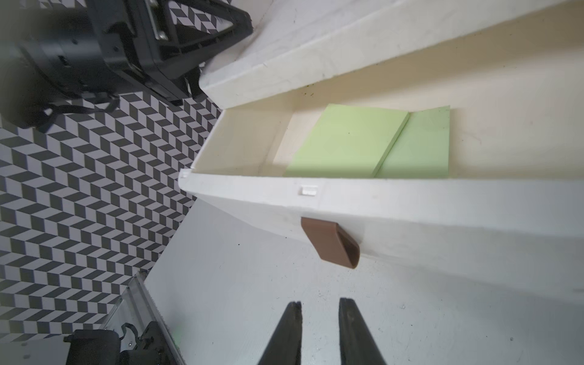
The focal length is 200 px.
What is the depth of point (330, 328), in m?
0.261
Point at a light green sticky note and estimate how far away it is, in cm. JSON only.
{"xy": [416, 158], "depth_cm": 13.0}
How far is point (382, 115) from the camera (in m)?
0.156
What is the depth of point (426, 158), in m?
0.127
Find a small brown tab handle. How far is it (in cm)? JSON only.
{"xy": [335, 245], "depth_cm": 10.1}
